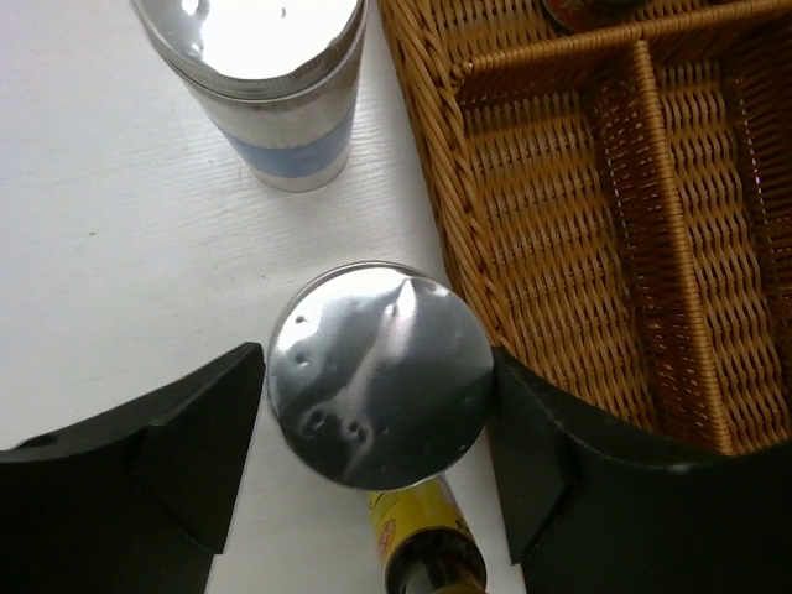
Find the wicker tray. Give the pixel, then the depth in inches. (446, 186), 8.2 inches
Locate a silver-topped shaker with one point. (380, 374)
